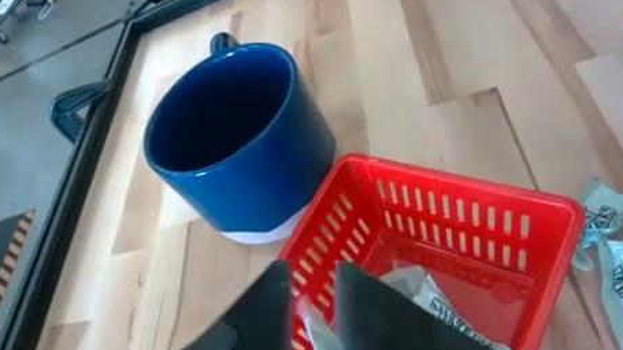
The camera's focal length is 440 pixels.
- What's the depth of the spot at pixel 582,198 in this frame in inches?
- about 9.3 inches
- Depth to the spot at pixel 54,93, please. [inches]
- about 97.2 inches
- Of the spot at pixel 60,59 and the spot at pixel 399,337, which lies nearer to the camera?
- the spot at pixel 399,337
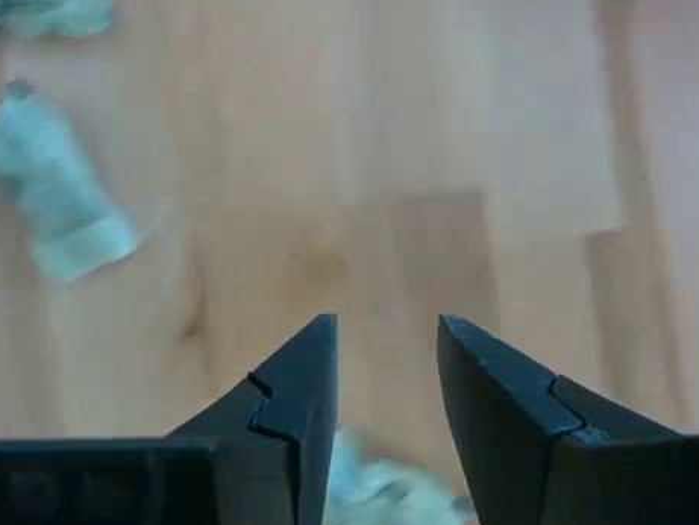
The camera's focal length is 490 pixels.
- What's the depth of the spot at pixel 555,103 in this frame in inches?
- about 5.9 inches
- Depth to the spot at pixel 214,292, please. [inches]
- about 5.7 inches
- Of the spot at pixel 299,393 and the spot at pixel 434,370, which lies nearer to the camera?
- the spot at pixel 299,393
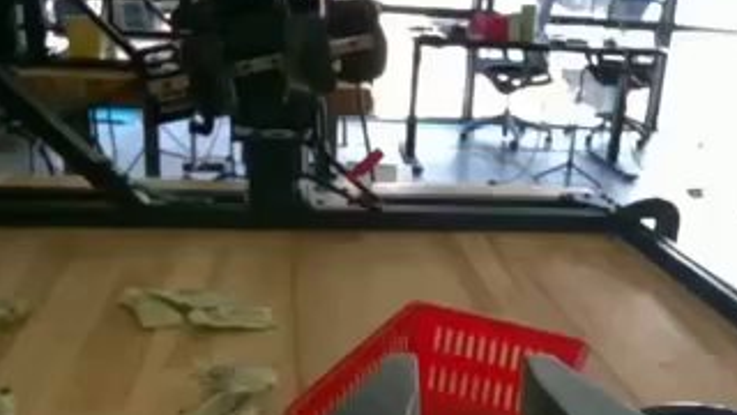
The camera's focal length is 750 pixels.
- What's the depth of the spot at pixel 268,291 in this frame in inches?
- about 23.9 inches
- Depth to the spot at pixel 622,298, please. [inches]
- about 24.5 inches
- Of the spot at pixel 169,227 and the spot at pixel 130,314, which lies nearer to the camera?
- the spot at pixel 130,314
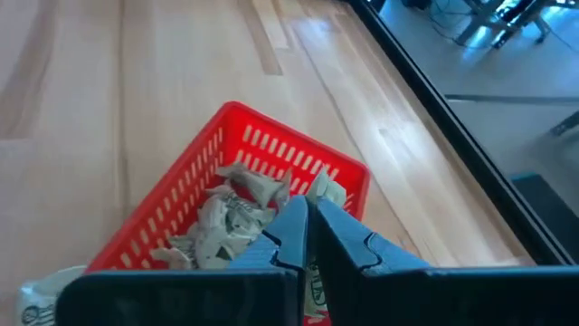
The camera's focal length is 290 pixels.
- What's the depth of the spot at pixel 222,139 in this frame in inches?
- about 8.2 inches
- Depth to the spot at pixel 166,144, please. [inches]
- about 9.4 inches
- Of the spot at pixel 526,172 and the spot at pixel 205,71, which lies nearer to the camera?
- the spot at pixel 205,71
